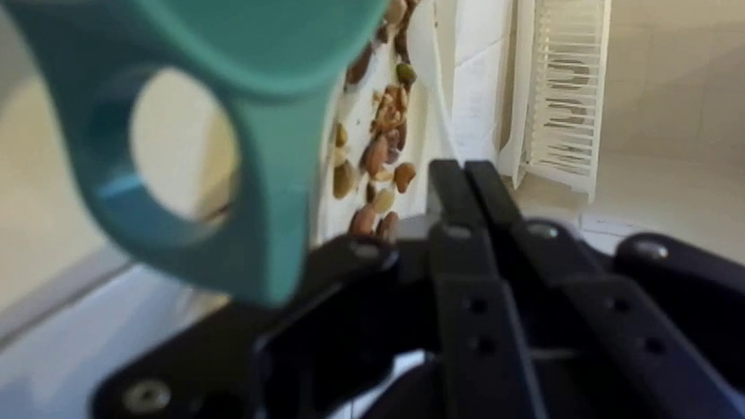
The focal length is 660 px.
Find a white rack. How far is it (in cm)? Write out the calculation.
Position in the image: (549, 150)
Edge pixels: (514, 75), (603, 83)
Size in the image = √((603 - 514)² + (83 - 75)²) = 89 px
True size ≈ 14.2 cm
Distance from the camera = focal length · true size / size in the image = 660 · 14.2 / 89 = 105.3 cm
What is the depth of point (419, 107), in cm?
35.2
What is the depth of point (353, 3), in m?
0.095
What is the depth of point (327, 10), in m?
0.092
